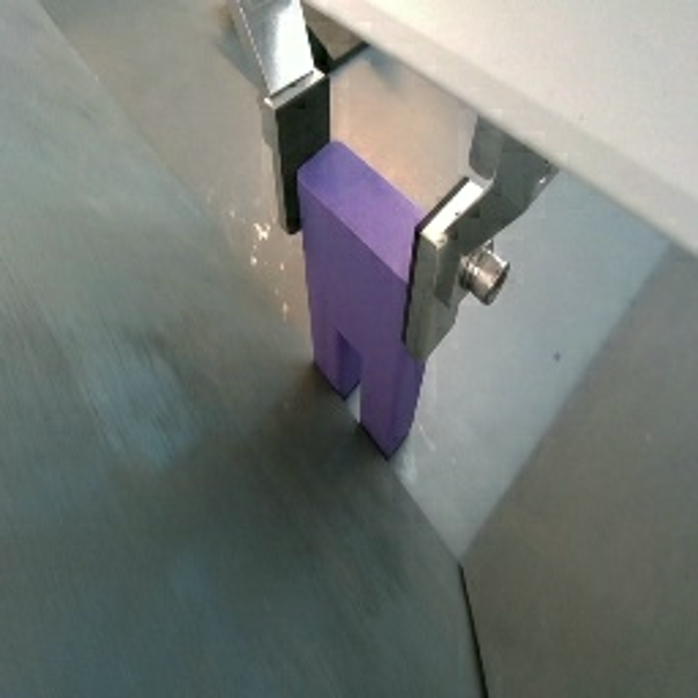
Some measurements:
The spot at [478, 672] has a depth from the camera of 5.7 inches.
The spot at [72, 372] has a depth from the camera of 4.7 inches.
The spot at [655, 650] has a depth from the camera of 4.7 inches.
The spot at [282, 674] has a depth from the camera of 4.0 inches.
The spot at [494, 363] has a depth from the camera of 9.1 inches.
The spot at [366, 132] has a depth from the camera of 12.2 inches.
